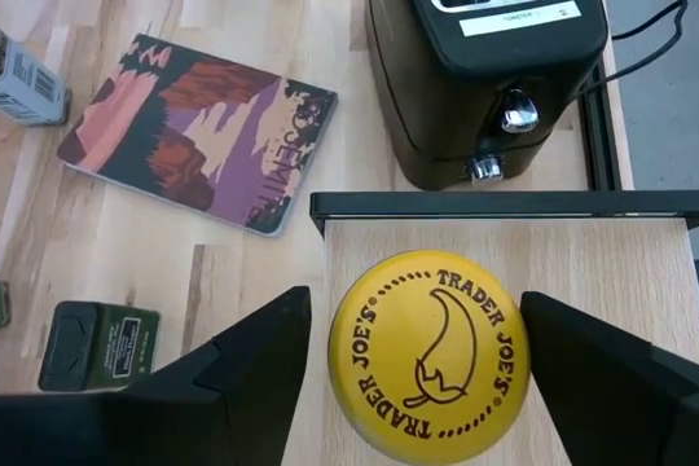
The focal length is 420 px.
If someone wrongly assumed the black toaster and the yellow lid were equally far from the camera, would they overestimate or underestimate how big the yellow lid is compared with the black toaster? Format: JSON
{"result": "overestimate"}
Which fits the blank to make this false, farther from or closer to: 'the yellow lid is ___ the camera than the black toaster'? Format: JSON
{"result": "farther from"}
